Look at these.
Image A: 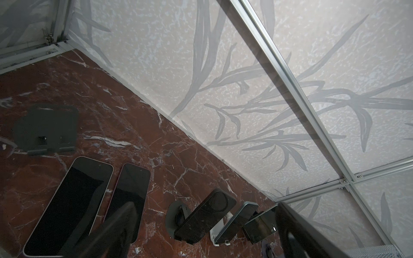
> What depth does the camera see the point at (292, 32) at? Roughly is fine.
0.39 m
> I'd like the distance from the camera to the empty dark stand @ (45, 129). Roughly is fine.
0.24 m
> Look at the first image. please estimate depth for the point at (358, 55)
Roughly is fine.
0.41 m
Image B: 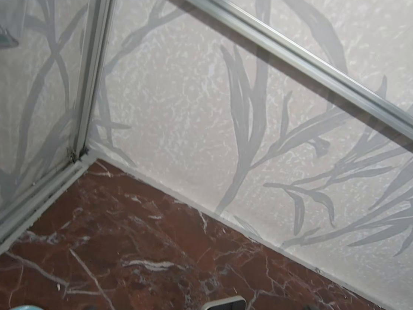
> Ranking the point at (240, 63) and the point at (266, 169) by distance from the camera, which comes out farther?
the point at (266, 169)
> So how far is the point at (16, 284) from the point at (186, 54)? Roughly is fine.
0.46 m
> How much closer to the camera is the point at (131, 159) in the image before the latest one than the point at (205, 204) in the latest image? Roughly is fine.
0.30 m
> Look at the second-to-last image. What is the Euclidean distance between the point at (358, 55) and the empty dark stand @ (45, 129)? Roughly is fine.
0.74 m
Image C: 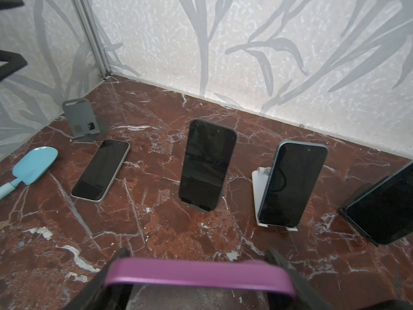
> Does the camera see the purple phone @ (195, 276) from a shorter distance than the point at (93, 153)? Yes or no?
yes
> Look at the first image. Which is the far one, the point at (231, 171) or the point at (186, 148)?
the point at (231, 171)
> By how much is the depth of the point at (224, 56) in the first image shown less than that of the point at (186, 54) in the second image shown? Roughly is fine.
0.07 m
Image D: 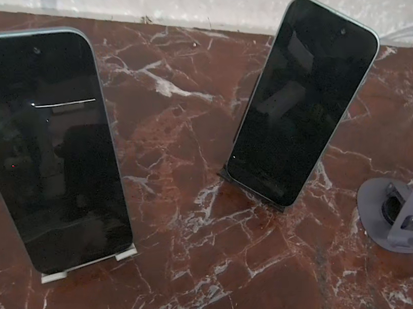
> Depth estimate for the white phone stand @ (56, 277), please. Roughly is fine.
0.25 m
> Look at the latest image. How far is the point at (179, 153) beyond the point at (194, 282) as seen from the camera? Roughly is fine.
0.08 m
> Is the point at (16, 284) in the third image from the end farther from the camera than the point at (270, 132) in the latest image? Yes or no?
yes
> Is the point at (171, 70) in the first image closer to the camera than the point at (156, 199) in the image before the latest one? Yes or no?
no
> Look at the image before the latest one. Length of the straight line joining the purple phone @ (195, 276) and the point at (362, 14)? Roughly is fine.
0.51 m
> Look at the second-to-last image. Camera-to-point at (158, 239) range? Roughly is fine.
0.31 m
